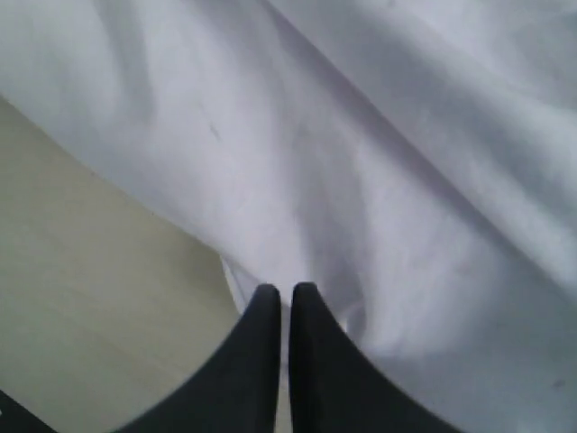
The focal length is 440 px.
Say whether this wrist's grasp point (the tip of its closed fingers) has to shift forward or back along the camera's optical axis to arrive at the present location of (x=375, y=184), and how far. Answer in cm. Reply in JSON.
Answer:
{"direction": "forward", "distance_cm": 4.6}

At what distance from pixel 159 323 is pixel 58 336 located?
7.2 cm

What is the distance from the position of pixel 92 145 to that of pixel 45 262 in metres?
0.08

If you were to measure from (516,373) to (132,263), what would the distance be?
169 millimetres

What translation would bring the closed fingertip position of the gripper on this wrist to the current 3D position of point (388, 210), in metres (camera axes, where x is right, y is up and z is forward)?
(0.038, 0.026, 0.046)

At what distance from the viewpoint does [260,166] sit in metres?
0.18

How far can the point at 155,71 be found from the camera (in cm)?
18.7

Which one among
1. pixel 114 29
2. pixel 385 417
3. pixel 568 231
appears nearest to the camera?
pixel 385 417

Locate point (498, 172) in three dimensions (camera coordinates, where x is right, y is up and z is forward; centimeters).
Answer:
(7.0, 0.7, 14.8)

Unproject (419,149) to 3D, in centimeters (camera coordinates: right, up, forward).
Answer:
(4.7, 1.6, 15.7)

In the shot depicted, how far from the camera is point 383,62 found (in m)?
0.15

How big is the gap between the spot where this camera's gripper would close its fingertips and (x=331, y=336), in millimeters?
33

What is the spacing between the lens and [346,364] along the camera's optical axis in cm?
7.9

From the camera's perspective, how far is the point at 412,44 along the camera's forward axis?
0.15 m

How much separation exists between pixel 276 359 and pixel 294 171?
0.10 metres

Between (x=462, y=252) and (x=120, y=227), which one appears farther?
(x=120, y=227)

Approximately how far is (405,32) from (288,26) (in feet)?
0.14

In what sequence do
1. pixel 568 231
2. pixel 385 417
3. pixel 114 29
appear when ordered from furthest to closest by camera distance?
pixel 114 29
pixel 568 231
pixel 385 417

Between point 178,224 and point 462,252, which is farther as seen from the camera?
point 178,224

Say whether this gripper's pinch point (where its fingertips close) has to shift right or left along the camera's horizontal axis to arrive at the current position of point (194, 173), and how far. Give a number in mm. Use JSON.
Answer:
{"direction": "left", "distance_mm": 39}

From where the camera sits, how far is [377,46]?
153 millimetres

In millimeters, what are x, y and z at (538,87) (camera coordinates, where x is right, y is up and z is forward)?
(79, 34, 140)

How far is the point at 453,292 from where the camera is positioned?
0.533ft

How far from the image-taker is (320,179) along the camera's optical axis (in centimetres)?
17.4

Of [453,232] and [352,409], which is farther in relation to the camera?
[453,232]

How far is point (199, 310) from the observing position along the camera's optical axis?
208 mm

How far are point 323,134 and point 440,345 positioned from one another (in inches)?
3.55
